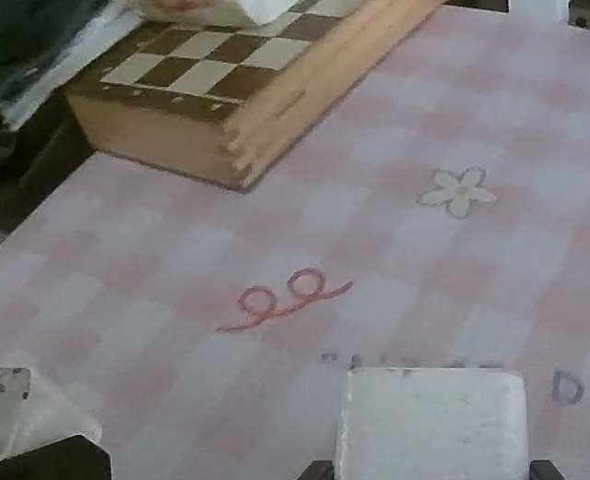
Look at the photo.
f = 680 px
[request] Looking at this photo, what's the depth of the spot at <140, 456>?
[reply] It's about 28 centimetres away.
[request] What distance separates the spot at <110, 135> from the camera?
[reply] The camera is 43 centimetres from the spot at <110, 135>.
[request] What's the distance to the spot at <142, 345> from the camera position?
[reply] The depth is 32 centimetres.
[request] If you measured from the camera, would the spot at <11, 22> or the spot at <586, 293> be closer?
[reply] That's the spot at <586, 293>.
